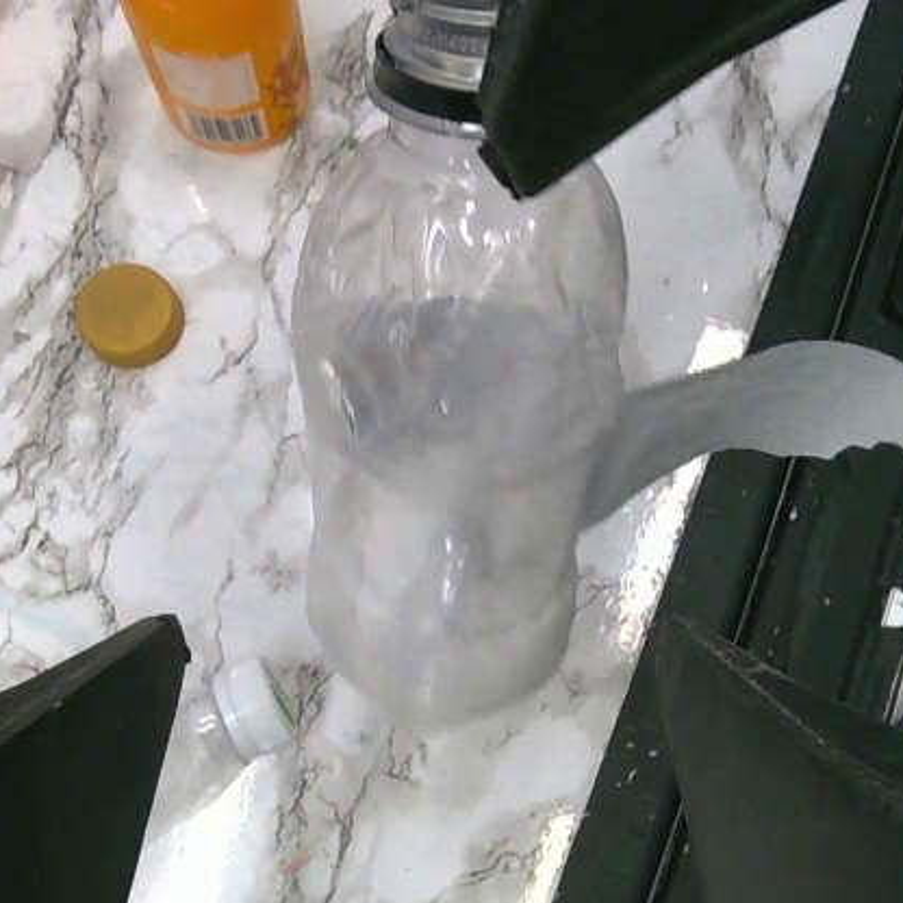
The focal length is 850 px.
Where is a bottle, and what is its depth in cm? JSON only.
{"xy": [226, 59], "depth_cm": 30.1}
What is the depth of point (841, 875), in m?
0.080
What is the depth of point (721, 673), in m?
0.115
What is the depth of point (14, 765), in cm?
9.4
